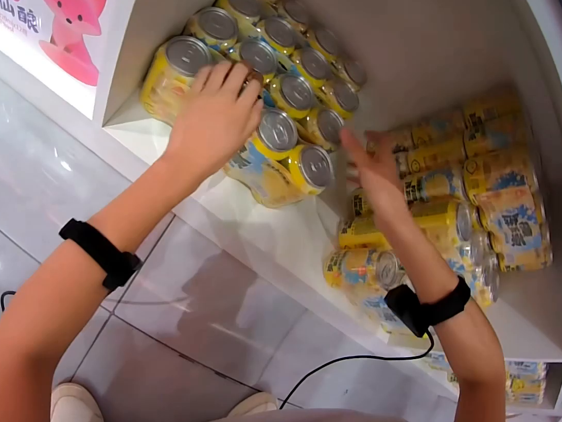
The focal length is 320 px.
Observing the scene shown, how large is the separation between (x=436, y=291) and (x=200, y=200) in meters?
0.31

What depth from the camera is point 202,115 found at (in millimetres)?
294

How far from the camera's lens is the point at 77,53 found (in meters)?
0.27

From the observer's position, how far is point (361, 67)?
0.50 metres

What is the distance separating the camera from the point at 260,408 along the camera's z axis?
50.8 cm

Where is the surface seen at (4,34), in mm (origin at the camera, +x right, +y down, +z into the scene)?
(-371, -258, 264)

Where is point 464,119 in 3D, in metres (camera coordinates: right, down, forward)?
(0.319, -0.149, 0.456)

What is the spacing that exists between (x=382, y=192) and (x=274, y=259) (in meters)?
0.22

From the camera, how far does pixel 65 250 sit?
20.4 cm

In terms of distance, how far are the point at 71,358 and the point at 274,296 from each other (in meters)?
0.38

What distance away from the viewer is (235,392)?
0.53 m

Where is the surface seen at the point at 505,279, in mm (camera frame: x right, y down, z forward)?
(432, 124, 476)

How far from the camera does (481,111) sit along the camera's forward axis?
0.42m

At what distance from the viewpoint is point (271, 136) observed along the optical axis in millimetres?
350

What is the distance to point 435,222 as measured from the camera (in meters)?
0.39

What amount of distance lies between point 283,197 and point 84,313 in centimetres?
27.6

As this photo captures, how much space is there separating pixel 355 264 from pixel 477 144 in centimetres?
26.1

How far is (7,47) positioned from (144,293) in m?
0.44
